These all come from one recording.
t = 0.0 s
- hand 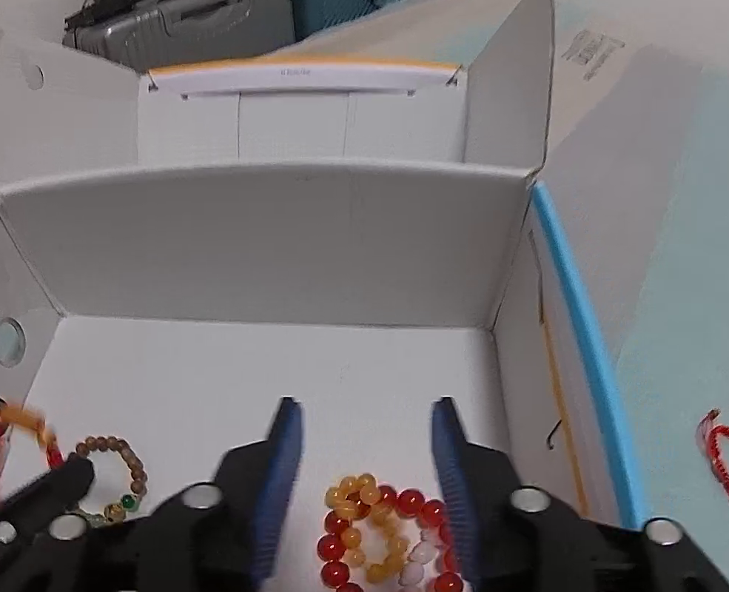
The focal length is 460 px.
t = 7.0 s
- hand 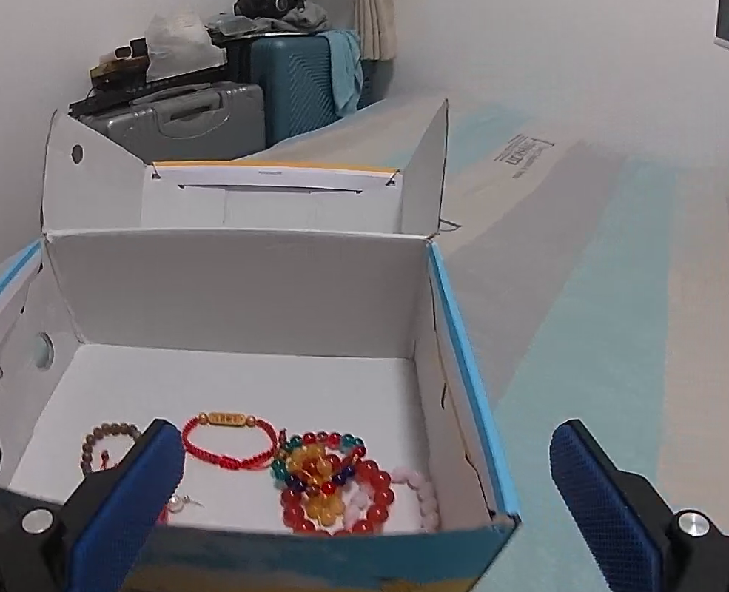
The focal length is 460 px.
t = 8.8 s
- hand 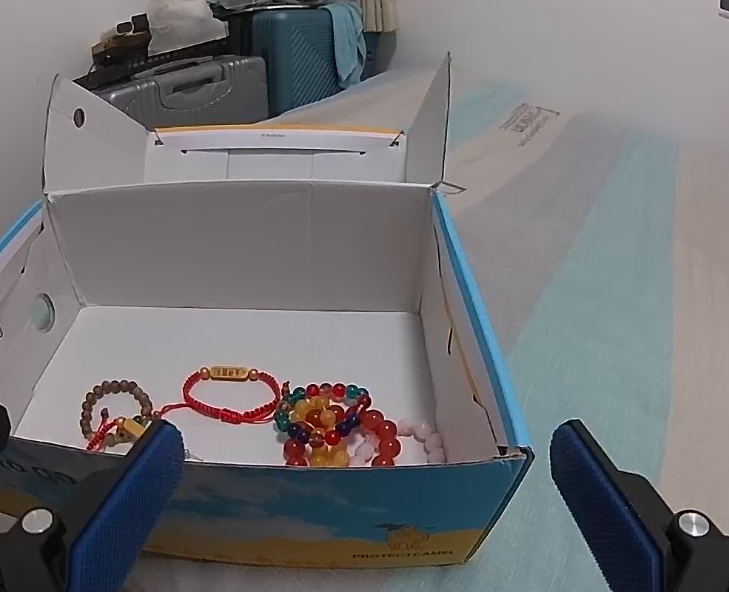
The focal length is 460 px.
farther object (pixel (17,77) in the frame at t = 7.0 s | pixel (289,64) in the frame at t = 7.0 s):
Pixel (289,64) in the frame at t = 7.0 s
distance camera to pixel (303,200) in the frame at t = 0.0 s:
23 centimetres
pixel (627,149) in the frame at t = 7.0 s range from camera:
106 centimetres
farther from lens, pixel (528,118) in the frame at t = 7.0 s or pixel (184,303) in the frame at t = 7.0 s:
Pixel (528,118) in the frame at t = 7.0 s
